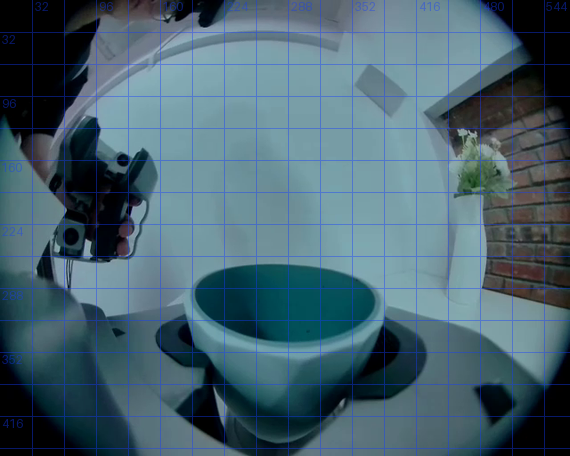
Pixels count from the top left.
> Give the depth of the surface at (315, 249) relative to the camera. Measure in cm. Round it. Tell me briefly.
It's roughly 37cm from the lens.
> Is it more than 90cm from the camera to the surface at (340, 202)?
no
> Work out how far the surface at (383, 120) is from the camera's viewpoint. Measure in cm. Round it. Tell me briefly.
Maybe 42cm.
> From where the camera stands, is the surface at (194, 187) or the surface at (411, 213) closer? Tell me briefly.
The surface at (194, 187), it seems.
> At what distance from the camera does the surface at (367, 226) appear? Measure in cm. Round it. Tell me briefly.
It's 39cm away.
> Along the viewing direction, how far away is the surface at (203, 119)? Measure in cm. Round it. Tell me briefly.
Looks like 33cm.
